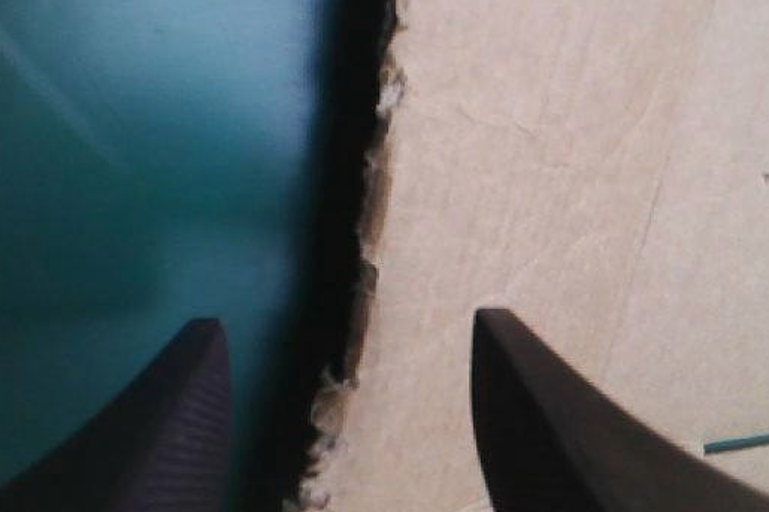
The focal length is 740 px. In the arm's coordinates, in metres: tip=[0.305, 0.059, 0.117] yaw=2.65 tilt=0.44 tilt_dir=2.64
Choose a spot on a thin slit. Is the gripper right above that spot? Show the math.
Thin slit: at (759, 441)
Where the gripper would land: (265, 264)
Gap right in the picture ≈ 0.174 m
Gap up in the picture ≈ -0.111 m
Picture right, in the arm's axes = (cos(yaw), sin(yaw)) = (cos(2.65), sin(2.65)) = (-0.882, 0.472)
Picture up, in the arm's axes = (-sin(yaw), cos(yaw)) = (-0.472, -0.882)
Move = gap right × picture right + gap up × picture up = 0.174 × (-0.882, 0.472) + (-0.111) × (-0.472, -0.882) = (-0.101, 0.180) m
New position = tip + move = (0.305, 0.059) + (-0.101, 0.180) = (0.204, 0.239) m
Length of the move = √((-0.101)² + 0.180²) = 0.206 m
Lined up (within 0.02 m)? 0.206 ≥ 0.02, so no
